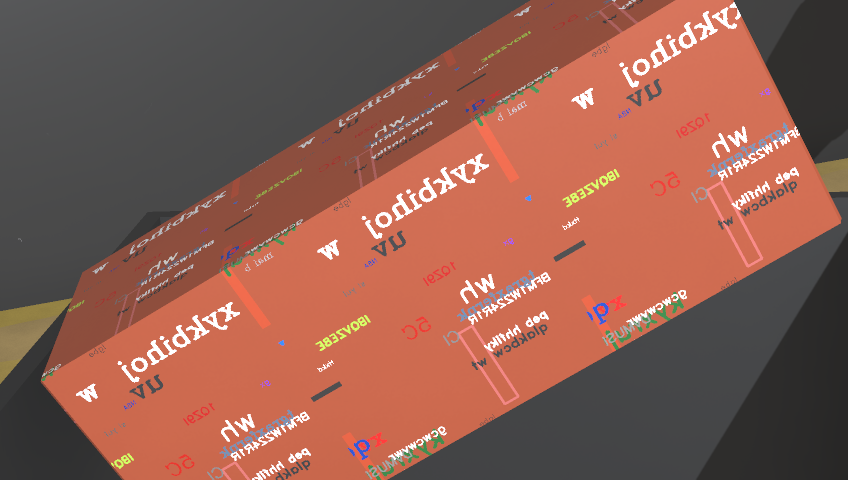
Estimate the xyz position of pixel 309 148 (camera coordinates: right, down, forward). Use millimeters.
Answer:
(-32, -26, 361)

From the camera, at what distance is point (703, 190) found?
318 mm

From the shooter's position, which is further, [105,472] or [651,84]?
[105,472]

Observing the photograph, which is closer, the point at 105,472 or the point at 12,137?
the point at 105,472

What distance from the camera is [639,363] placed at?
18.27 inches

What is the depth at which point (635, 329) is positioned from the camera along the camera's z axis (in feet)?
1.084

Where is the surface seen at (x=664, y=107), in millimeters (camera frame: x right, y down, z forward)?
(58, -32, 308)

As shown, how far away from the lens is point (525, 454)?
48.1cm

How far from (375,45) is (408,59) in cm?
2.6

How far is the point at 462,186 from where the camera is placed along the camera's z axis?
311 mm

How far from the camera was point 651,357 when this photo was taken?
463mm

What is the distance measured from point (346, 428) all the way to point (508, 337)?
4.9cm

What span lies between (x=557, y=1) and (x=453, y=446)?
0.197m

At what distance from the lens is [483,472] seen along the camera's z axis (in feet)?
1.592

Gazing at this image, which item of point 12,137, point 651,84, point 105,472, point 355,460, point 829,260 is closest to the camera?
point 651,84

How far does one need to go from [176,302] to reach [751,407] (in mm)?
240

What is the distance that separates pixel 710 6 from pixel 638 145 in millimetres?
37

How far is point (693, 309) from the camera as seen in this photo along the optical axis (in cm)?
45.5

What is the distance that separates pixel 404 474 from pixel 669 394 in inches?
4.13

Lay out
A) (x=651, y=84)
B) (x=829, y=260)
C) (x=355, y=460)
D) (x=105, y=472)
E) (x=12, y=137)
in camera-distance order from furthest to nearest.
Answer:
(x=12, y=137) → (x=829, y=260) → (x=105, y=472) → (x=355, y=460) → (x=651, y=84)

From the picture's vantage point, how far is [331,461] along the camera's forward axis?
33.6 centimetres

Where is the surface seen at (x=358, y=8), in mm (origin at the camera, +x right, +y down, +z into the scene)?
(-44, -154, 851)

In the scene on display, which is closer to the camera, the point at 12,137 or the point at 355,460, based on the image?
the point at 355,460
